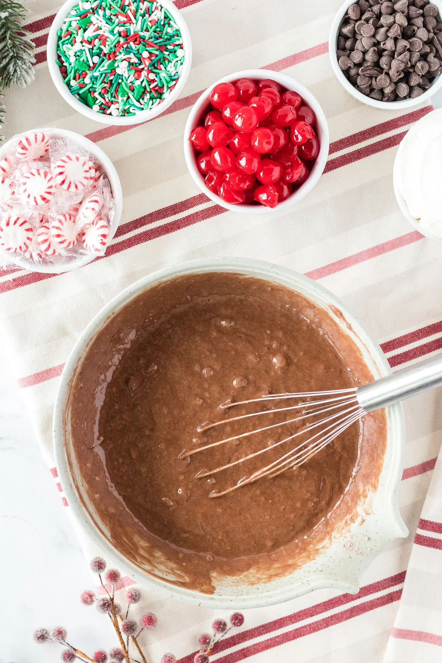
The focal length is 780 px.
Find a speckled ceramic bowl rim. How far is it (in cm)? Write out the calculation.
Location: (389, 470)
Endpoints: (119, 295), (358, 589)
Apparent size = √((358 - 119)² + (589 - 295)²) = 379 px
Physical size ≈ 24.0 cm
Distance from the camera = focal length × physical size / apparent size = 780 × 24.0 / 379 = 49.4 cm
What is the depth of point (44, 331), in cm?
57.1
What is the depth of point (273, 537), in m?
0.55
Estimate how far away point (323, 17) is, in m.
0.56
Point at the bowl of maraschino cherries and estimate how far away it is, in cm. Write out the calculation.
Location: (256, 142)
Endpoints: (187, 162), (326, 120)
Apparent size = √((326 - 187)² + (162 - 120)²) = 145 px
Physical size ≈ 9.8 cm
Distance from the camera = focal length × physical size / apparent size = 780 × 9.8 / 145 = 52.7 cm
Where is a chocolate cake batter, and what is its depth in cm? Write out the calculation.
Location: (188, 392)
Endpoints: (201, 276), (230, 573)
Apparent size = √((230 - 201)² + (573 - 276)²) = 298 px
Physical size ≈ 21.1 cm
Distance from the camera = focal length × physical size / apparent size = 780 × 21.1 / 298 = 55.2 cm
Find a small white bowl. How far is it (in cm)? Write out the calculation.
Location: (285, 83)
Endpoints: (184, 142), (327, 138)
Apparent size = √((327 - 184)² + (142 - 138)²) = 143 px
Physical size ≈ 9.8 cm
Distance from the camera = focal length × physical size / apparent size = 780 × 9.8 / 143 = 53.5 cm
